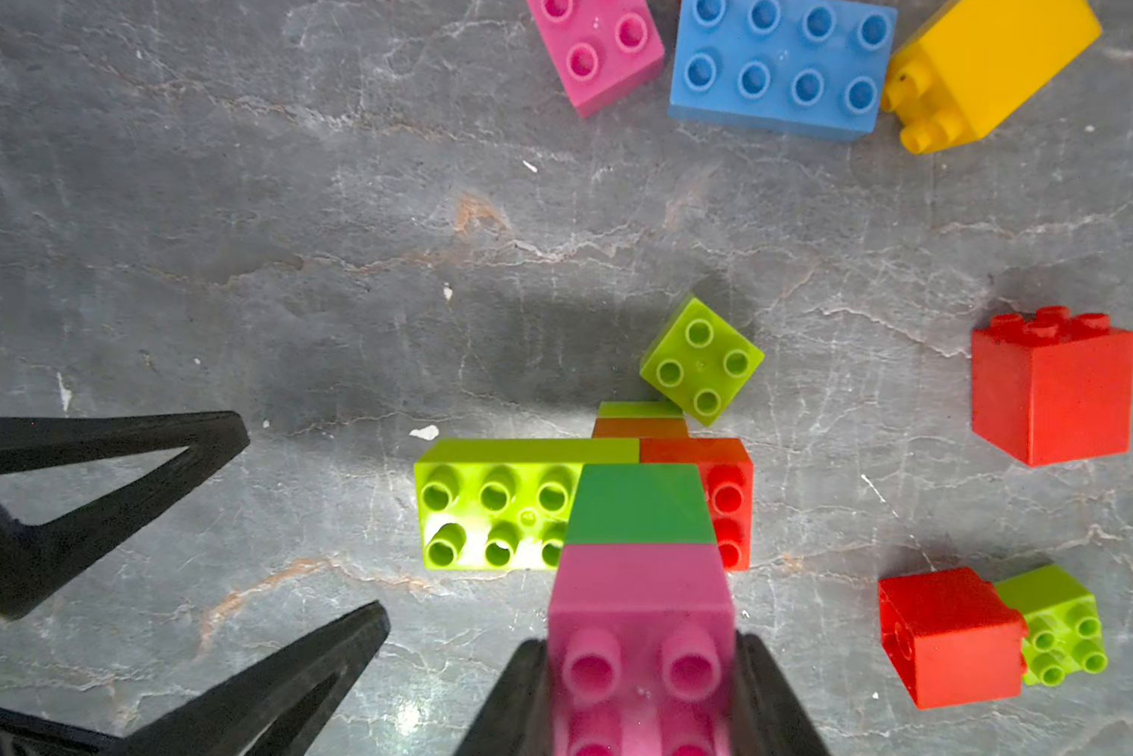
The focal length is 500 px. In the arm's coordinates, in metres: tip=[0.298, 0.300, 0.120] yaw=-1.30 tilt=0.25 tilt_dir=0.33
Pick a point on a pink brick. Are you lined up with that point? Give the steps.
Pink brick: pixel (641, 596)
Where the gripper would land: (641, 662)
Gap right in the picture ≈ 0.000 m
Gap up in the picture ≈ 0.015 m
Picture right, in the arm's axes = (cos(yaw), sin(yaw)) = (cos(-1.30), sin(-1.30)) = (0.267, -0.964)
Picture up, in the arm's axes = (-sin(yaw), cos(yaw)) = (0.964, 0.267)
Move = gap right × picture right + gap up × picture up = 0.000 × (0.267, -0.964) + 0.015 × (0.964, 0.267) = (0.014, 0.004) m
Target = tip + move = (0.298, 0.300) + (0.014, 0.004) = (0.312, 0.304) m
Distance to move = √(0.014² + 0.004²) = 0.015 m
Lined up (within 0.02 m)? 0.015 < 0.02, so yes
